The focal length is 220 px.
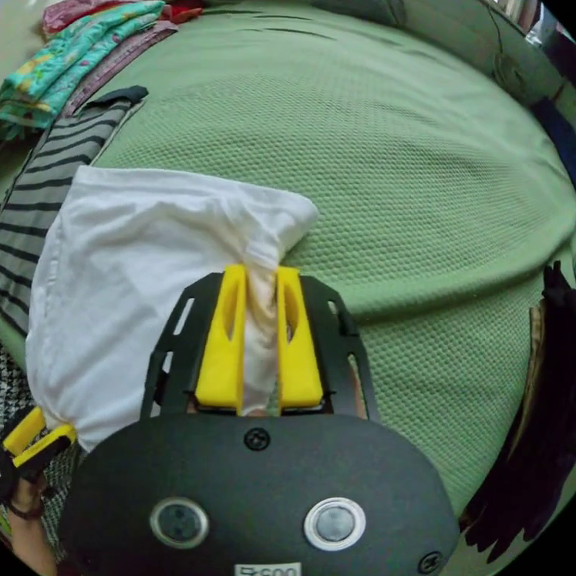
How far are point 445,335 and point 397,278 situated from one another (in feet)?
0.244

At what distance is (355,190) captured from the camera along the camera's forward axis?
195 mm

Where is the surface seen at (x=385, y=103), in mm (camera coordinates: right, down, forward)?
(152, -266, 232)

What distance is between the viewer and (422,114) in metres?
0.235

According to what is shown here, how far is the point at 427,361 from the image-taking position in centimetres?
17.0

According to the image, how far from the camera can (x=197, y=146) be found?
0.192 metres

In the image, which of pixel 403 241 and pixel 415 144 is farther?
pixel 415 144

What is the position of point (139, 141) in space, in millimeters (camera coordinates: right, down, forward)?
(-187, -188, 196)

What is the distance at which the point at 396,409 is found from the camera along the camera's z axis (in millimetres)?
164

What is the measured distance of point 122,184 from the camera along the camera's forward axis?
16.3 cm

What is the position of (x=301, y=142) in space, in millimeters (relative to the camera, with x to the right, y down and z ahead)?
(17, -155, 200)

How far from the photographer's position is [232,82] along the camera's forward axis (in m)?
0.226

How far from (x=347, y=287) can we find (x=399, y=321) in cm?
5.7

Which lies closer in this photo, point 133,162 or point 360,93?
point 133,162

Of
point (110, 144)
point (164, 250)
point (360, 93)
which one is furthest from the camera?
point (360, 93)

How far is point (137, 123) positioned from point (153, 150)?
0.093 m

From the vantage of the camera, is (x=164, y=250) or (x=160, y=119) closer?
(x=164, y=250)

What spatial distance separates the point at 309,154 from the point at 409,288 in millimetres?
161

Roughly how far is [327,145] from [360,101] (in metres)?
0.128

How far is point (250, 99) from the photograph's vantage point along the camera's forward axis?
0.707ft

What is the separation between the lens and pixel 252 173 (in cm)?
18.9

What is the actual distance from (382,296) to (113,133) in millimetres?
395

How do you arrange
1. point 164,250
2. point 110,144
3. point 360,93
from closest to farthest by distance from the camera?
point 164,250 < point 110,144 < point 360,93
